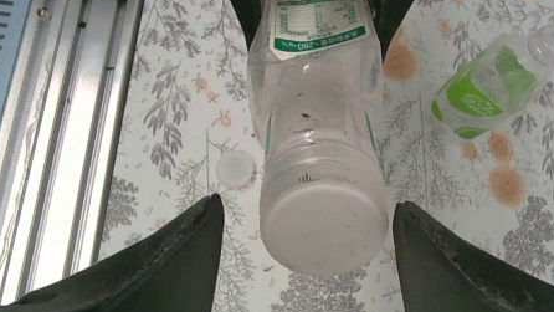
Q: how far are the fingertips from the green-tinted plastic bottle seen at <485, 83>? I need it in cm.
About 30.1 centimetres.

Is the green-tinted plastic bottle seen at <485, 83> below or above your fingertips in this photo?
In the photo, the green-tinted plastic bottle seen at <485, 83> is above the fingertips.

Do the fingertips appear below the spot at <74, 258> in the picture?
No.

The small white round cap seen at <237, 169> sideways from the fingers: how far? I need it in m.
Around 0.066 metres to the left.

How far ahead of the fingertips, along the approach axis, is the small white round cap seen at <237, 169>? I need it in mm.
Approx. 186 millimetres.

